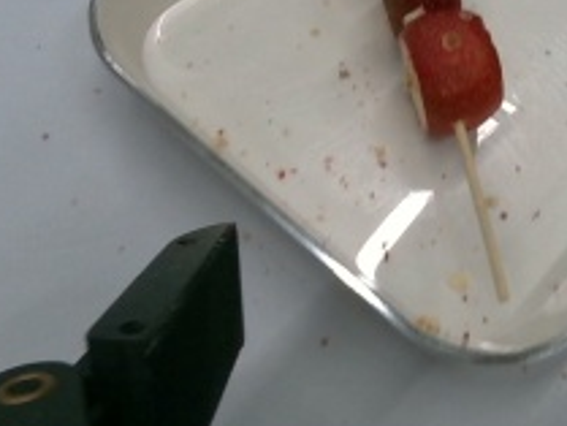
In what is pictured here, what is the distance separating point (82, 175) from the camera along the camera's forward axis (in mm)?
160

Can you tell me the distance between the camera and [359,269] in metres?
0.142

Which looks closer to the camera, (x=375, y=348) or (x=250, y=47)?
(x=375, y=348)

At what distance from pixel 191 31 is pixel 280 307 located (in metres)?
0.086

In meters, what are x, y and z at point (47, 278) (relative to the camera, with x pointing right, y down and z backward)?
(-0.055, 0.016, -0.149)

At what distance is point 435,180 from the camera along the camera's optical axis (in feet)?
0.495

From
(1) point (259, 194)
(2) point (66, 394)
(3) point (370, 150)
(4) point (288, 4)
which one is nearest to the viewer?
(2) point (66, 394)

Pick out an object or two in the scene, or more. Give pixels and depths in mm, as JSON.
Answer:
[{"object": "fruit stick", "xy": [446, 66], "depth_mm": 141}]

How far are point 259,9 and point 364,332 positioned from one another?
0.101 meters

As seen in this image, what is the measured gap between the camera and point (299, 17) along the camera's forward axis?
176mm

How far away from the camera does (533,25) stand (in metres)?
0.171

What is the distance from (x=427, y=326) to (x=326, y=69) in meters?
0.078

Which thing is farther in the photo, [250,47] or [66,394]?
[250,47]

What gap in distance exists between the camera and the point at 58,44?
179mm

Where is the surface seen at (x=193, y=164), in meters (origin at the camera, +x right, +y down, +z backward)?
(-0.023, -0.013, -0.160)

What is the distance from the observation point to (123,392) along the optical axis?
0.224 ft

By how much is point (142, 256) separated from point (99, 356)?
8.2 centimetres

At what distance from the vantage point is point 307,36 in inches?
6.80
